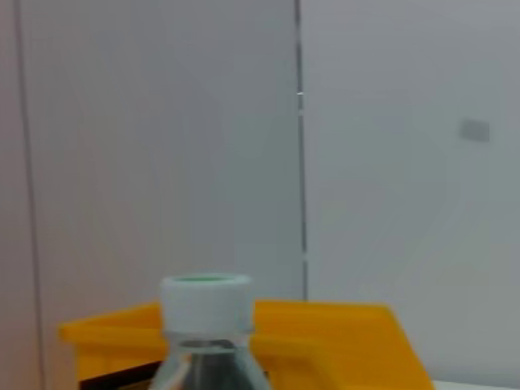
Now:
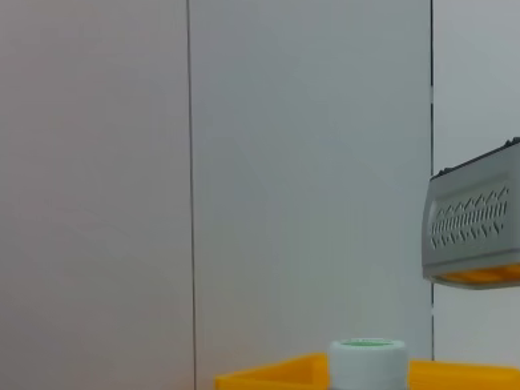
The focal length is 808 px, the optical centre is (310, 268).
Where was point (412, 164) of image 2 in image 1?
[281, 97]
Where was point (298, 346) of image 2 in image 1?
[159, 290]
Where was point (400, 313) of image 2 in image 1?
[271, 254]
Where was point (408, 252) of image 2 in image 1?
[278, 190]
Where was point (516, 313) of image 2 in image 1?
[387, 251]
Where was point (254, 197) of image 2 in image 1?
[104, 127]
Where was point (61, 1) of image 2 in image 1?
out of view
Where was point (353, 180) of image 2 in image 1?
[216, 112]
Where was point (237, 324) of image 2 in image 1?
[88, 267]
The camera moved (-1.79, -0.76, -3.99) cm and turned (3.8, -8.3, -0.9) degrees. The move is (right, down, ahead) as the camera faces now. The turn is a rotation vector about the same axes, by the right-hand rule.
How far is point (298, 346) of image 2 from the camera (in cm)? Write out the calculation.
Match in image 1: (159, 290)
Lens distortion: small
Without the rotation = (159, 290) rotated by (-3.8, 8.3, 0.9) degrees = (277, 342)
Disparity in x = 277 - 298 = -21 px
Pixels from centre = 277 - 310 = -33 px
Depth = (focal length × move right - pixels from centre × move ahead) / disparity = (808 × (-1.79) - (-33) × (-3.99)) / (-21) = (-1446.32 - 131.67) / (-21) = -1577.99 / (-21) = 75.1 cm
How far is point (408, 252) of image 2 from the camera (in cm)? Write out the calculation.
Match in image 1: (278, 190)
Lens distortion: small
Without the rotation = (278, 190) rotated by (-3.8, 8.3, 0.9) degrees = (396, 244)
Disparity in x = 396 - 408 = -12 px
Pixels from centre = 396 - 310 = 86 px
Depth = (focal length × move right - pixels from centre × move ahead) / disparity = (808 × (-1.79) - 86 × (-3.99)) / (-12) = (-1446.32 - (-343.14)) / (-12) = -1103.18 / (-12) = 91.9 cm
